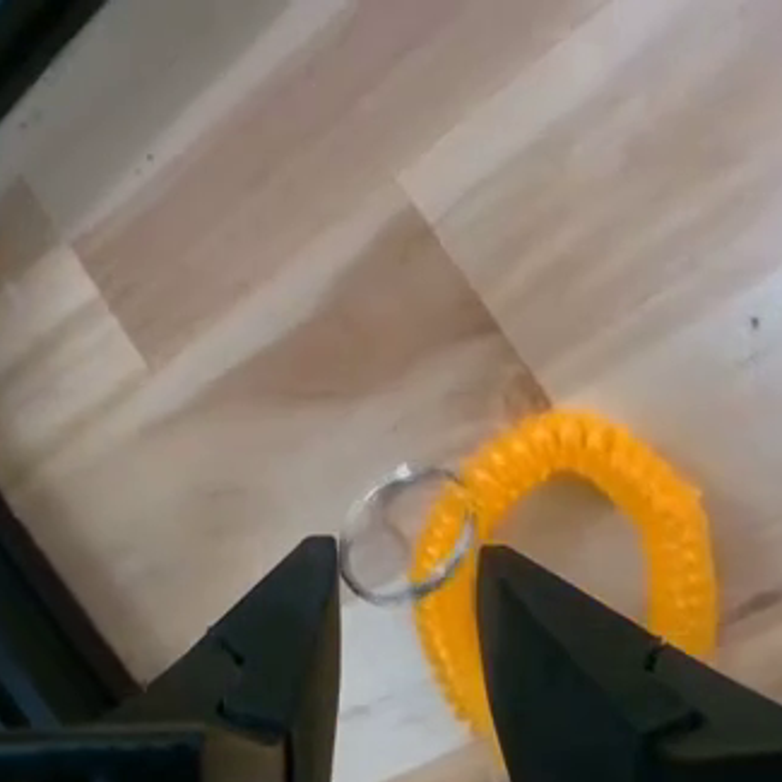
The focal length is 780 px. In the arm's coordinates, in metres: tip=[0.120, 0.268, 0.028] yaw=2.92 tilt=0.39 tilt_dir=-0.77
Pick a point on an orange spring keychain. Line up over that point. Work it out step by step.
Orange spring keychain: at (593, 566)
Spot straight below the gripper: (447, 540)
Error right in the image ≈ 0.022 m
Error up in the image ≈ -0.004 m
Image right, in the arm's axes = (cos(yaw), sin(yaw)) = (cos(2.92), sin(2.92)) = (-0.976, 0.220)
Image up, in the arm's axes = (-sin(yaw), cos(yaw)) = (-0.220, -0.976)
Move = error right × image right + error up × image up = 0.022 × (-0.976, 0.220) + (-0.004) × (-0.220, -0.976) = (-0.021, 0.009) m
Goal = tip + move = (0.120, 0.268) + (-0.021, 0.009) = (0.099, 0.277) m
Length of the move = √((-0.021)² + 0.009²) = 0.023 m
Lined up before the move (within 0.02 m)? 0.023 ≥ 0.02, so no
